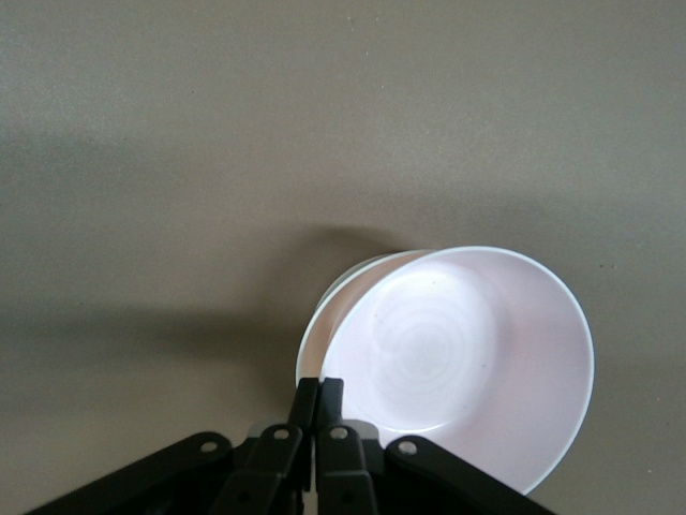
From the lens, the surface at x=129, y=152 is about 0.193 m away.
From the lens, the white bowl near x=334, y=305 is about 0.194 m away.
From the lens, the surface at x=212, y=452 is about 0.108 m away.
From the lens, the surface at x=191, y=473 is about 0.101 m away.
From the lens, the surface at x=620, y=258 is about 0.256 m away.
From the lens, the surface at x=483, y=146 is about 0.224 m away.
